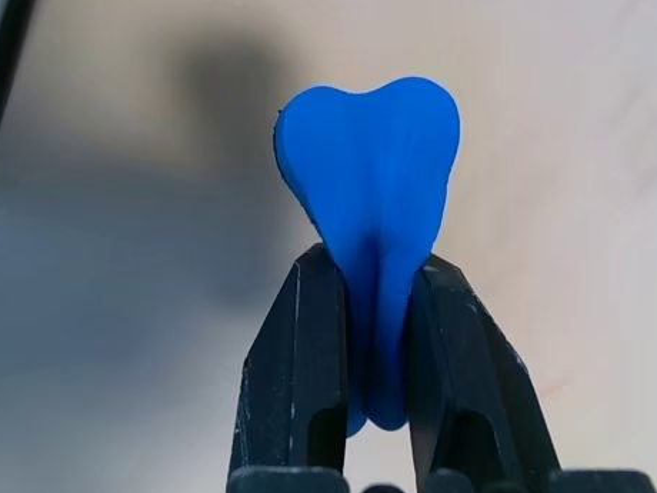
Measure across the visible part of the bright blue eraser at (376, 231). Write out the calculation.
Physical size ≈ 6.5 cm
Opposite edges: (362, 93), (396, 427)
Size in the image = √((396 − 362)² + (427 − 93)²) = 336 px
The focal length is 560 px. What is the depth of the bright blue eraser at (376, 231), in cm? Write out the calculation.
Depth = focal length × physical size / size in the image = 560 × 6.5 / 336 = 10.8 cm
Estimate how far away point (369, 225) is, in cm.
10.3
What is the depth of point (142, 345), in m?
0.130
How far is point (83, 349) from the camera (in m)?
0.127
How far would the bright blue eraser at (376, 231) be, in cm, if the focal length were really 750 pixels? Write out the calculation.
Depth = focal length × physical size / size in the image = 750 × 6.5 / 336 = 14.5 cm
